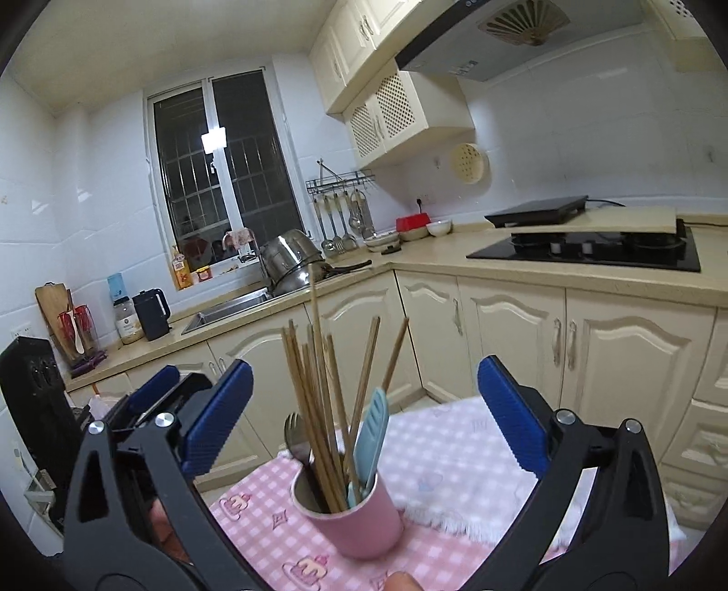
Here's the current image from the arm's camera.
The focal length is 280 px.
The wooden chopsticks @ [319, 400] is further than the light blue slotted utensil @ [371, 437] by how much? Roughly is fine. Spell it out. Five centimetres
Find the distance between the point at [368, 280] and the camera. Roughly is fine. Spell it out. One hundred twenty-four centimetres
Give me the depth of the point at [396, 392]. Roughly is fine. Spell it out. One hundred thirty-six centimetres
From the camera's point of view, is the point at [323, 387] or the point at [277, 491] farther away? The point at [277, 491]
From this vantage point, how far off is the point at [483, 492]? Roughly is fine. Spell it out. Twenty-two centimetres
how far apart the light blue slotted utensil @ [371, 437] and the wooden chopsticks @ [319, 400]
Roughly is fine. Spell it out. Seven centimetres
